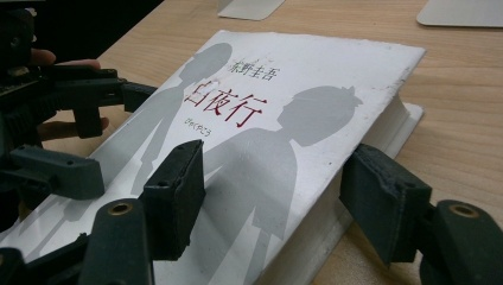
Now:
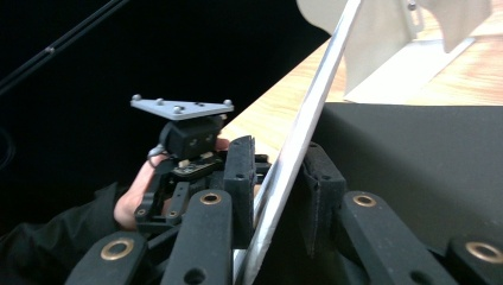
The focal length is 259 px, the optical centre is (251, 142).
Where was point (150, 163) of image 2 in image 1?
out of view
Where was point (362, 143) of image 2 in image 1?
hidden
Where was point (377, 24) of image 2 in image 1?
out of view
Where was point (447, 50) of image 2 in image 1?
out of view
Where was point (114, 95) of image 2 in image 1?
out of view
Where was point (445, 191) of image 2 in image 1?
hidden
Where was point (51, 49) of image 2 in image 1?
out of view
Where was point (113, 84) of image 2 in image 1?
out of view
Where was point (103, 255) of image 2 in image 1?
on the gripper
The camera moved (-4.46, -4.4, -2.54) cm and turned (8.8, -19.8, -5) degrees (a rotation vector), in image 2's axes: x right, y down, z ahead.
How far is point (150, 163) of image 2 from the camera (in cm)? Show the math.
Match in image 1: out of view, so can't triangulate
Depth by eye ~ 23.5 cm
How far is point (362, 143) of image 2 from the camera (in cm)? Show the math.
Match in image 1: hidden, so can't triangulate
Depth by eye ~ 27.6 cm
